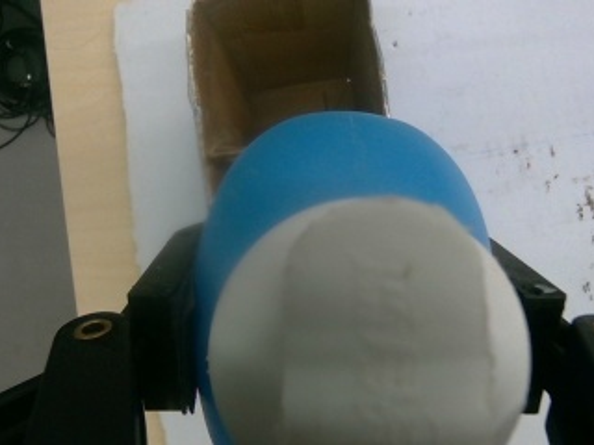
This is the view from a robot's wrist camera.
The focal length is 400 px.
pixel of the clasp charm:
No clasp charm in this image.
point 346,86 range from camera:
38.3 cm.
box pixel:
283,63
